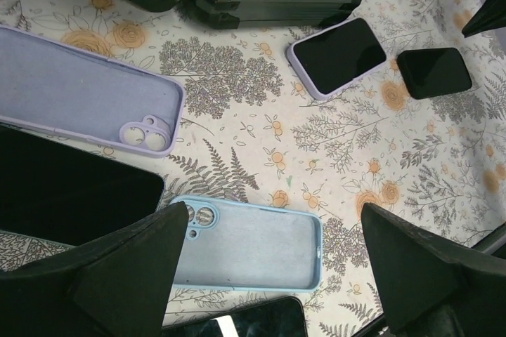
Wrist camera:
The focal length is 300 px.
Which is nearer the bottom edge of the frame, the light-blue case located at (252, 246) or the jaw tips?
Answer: The light-blue case located at (252, 246) is closer to the bottom edge than the jaw tips.
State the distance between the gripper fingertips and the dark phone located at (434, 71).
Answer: Straight-line range from the fingertips to the dark phone located at (434, 71): 43.4cm.
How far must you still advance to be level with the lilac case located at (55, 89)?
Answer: Along where the gripper points, the separation between its tips and the lilac case located at (55, 89) is 12.3cm.
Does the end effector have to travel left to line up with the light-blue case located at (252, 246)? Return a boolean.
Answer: True
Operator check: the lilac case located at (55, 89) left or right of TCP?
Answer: In the photo, the lilac case located at (55, 89) is found to the left of the gripper.
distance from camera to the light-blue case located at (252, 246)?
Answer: In this image, the depth of the light-blue case located at (252, 246) is roughly 27.9cm.
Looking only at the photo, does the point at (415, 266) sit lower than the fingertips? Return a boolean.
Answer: True.
